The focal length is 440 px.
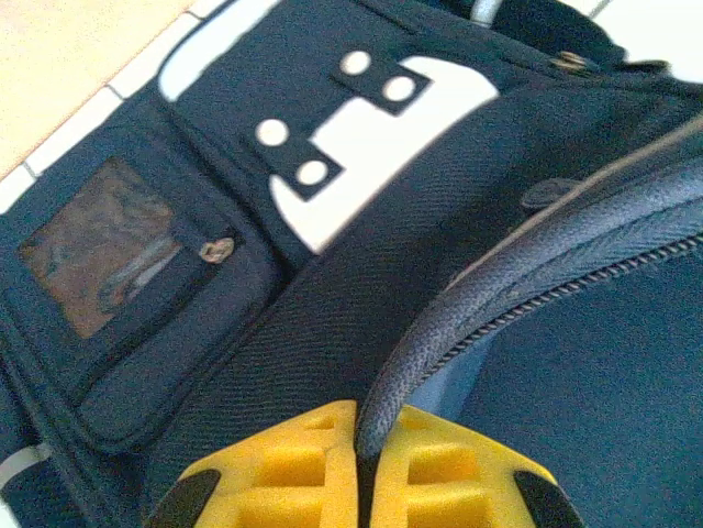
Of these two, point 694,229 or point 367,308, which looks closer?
point 694,229

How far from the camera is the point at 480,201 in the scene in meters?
0.164

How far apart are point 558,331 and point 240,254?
0.137 meters

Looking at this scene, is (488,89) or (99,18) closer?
(488,89)

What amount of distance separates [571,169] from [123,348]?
20.5cm

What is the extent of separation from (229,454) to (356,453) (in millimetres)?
20

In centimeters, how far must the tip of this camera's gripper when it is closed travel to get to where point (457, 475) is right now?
2.8

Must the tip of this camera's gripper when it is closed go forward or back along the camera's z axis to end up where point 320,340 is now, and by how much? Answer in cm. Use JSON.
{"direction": "forward", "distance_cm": 6.6}

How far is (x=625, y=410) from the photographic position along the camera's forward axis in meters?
0.155

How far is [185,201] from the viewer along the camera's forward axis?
0.222m

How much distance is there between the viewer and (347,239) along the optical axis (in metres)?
0.176

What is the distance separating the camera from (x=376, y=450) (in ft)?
0.230

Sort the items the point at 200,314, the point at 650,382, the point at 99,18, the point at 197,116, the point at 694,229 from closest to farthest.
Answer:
the point at 694,229 → the point at 650,382 → the point at 200,314 → the point at 197,116 → the point at 99,18

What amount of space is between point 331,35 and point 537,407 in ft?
0.681

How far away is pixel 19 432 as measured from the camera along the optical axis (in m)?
0.211

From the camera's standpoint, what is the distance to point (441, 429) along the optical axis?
77mm

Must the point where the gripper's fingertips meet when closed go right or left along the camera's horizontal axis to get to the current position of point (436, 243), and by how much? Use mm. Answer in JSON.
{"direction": "right", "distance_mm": 31}

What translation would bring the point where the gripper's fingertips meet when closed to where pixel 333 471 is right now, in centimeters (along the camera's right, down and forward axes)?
(-0.4, -0.4, -2.9)

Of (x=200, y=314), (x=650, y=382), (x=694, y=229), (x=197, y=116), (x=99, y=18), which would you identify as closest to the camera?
(x=694, y=229)

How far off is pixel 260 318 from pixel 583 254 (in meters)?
0.138

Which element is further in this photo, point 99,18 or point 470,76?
point 99,18

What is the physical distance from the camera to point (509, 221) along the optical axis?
157 millimetres

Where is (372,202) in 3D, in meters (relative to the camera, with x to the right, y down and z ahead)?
(0.010, -0.026, 0.177)

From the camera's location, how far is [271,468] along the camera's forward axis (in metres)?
0.070

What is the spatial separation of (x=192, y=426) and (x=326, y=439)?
0.117m

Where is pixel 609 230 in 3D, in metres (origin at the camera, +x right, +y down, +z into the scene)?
(0.040, -0.006, 0.066)

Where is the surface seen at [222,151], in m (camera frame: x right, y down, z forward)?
(-0.066, -0.060, 0.225)
